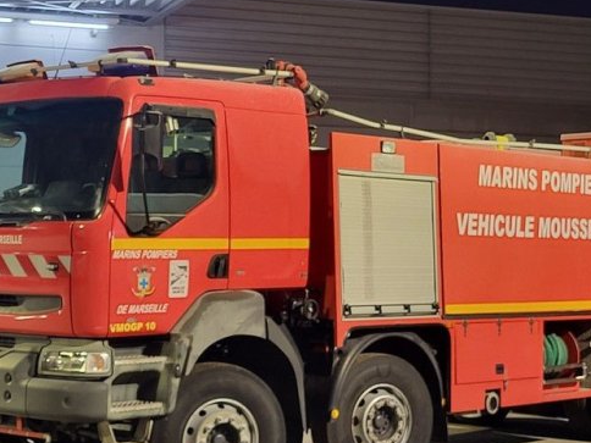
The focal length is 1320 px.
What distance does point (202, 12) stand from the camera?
23.0 metres

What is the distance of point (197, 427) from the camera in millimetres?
8966

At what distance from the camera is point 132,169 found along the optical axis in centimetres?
873

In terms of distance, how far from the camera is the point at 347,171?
993cm

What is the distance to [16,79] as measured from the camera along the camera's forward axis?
9971mm

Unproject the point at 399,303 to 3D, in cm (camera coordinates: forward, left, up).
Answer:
(1022, -81, -64)

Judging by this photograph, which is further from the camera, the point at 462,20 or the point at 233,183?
the point at 462,20

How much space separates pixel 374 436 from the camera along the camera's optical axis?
10027mm

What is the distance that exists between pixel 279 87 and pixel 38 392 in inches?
113

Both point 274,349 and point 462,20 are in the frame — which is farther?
point 462,20

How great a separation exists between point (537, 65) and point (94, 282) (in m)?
18.9

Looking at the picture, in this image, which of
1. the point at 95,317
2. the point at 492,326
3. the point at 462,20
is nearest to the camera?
the point at 95,317

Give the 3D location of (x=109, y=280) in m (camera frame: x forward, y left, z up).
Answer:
(8.60, 1.21, -0.38)

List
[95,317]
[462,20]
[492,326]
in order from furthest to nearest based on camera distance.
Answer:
1. [462,20]
2. [492,326]
3. [95,317]

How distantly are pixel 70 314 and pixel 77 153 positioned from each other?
1.12m

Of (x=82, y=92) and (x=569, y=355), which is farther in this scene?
(x=569, y=355)

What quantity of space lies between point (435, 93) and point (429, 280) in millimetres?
15083

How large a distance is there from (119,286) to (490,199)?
3804 millimetres

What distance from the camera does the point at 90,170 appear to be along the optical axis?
8.84 m

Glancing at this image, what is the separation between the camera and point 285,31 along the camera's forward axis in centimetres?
2380

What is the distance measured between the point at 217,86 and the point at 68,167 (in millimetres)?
1209

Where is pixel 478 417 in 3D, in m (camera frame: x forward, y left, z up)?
(14.15, -1.97, -2.12)

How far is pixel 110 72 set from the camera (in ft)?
30.7
